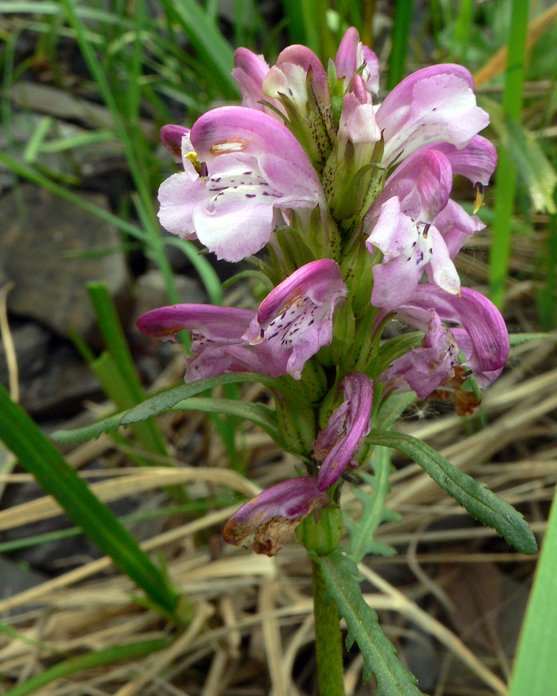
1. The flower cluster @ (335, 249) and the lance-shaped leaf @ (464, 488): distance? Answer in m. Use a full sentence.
A string stretched from the flower cluster @ (335, 249) to the lance-shaped leaf @ (464, 488) would measure 0.039 m.
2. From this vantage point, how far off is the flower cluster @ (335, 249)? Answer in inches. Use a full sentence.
The flower cluster @ (335, 249) lies at roughly 5.4 in from the camera.
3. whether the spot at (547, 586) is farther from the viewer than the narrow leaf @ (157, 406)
No.
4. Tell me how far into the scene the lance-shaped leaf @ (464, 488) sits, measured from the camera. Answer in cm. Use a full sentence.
The depth of the lance-shaped leaf @ (464, 488) is 12.6 cm.
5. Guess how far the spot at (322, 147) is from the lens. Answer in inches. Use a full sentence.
The camera sees the spot at (322, 147) at a depth of 5.4 in.
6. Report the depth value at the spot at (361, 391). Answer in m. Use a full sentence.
From the lens, the spot at (361, 391) is about 0.131 m away.
